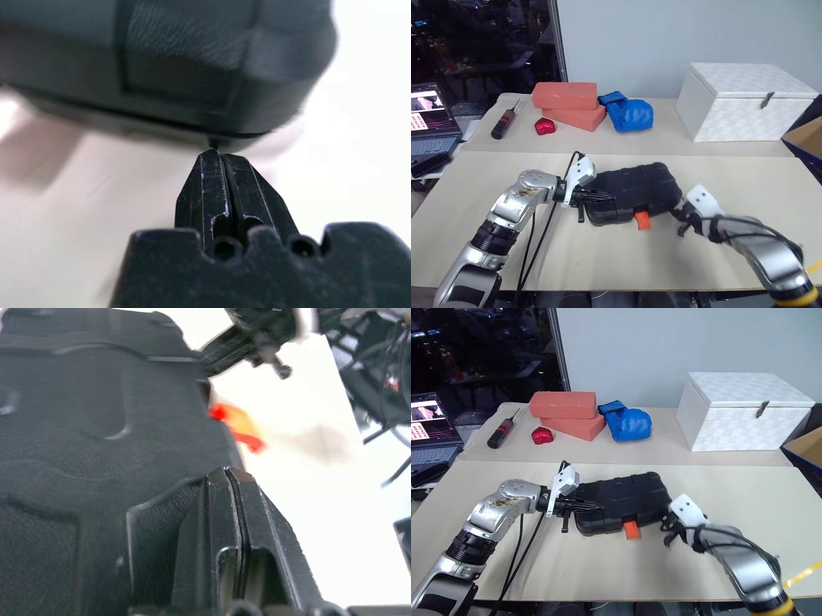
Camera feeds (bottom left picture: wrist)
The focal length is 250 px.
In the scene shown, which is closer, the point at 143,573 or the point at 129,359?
the point at 143,573

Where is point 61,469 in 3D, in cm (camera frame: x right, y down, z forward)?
(-5.0, 0.2, 8.8)

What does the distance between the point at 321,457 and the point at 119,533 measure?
0.887 feet

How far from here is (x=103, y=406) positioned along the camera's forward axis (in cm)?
10.9

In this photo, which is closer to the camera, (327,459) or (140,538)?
(140,538)

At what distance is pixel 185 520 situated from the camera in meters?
0.070

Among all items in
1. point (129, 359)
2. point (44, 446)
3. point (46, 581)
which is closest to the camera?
point (46, 581)

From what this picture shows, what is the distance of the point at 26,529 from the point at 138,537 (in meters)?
0.033

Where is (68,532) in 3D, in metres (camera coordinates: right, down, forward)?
(-0.042, 0.021, 0.077)

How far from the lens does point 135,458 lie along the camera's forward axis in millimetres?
99

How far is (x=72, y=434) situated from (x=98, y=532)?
0.136 feet

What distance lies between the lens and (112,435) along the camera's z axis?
0.335 ft

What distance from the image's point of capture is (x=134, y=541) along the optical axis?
0.263ft

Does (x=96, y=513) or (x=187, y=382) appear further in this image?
(x=187, y=382)

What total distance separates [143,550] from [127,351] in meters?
0.105

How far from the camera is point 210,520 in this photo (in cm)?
6.4

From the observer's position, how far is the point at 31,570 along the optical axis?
0.232 feet

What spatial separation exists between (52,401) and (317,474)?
257 mm

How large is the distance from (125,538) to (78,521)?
0.052 feet

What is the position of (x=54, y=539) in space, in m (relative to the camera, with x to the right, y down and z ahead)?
(-0.046, 0.023, 0.076)

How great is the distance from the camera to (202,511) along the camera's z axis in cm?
6.8

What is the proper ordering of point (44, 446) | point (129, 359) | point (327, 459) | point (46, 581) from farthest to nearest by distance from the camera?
point (327, 459)
point (129, 359)
point (44, 446)
point (46, 581)

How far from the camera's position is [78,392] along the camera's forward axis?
11.0 centimetres
